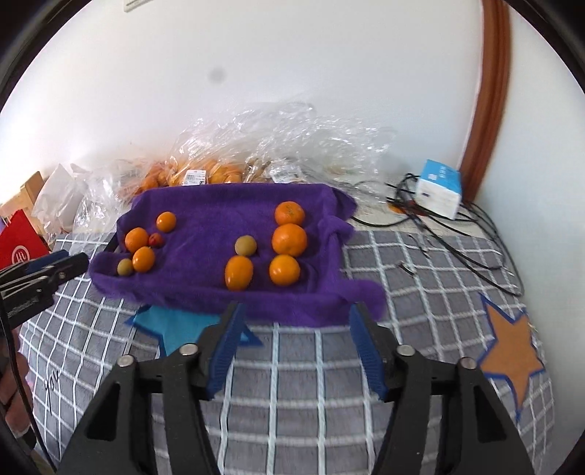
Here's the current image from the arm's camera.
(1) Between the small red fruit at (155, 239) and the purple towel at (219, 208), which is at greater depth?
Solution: The purple towel, by depth.
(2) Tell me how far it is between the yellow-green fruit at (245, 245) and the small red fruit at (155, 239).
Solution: 14.2 cm or so.
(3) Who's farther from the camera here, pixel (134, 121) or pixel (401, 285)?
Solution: Pixel (134, 121) is deeper.
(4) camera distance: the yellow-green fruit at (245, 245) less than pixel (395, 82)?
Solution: Yes
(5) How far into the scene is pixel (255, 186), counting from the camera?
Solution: Around 34.6 cm.
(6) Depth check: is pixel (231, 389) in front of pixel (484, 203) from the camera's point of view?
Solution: Yes
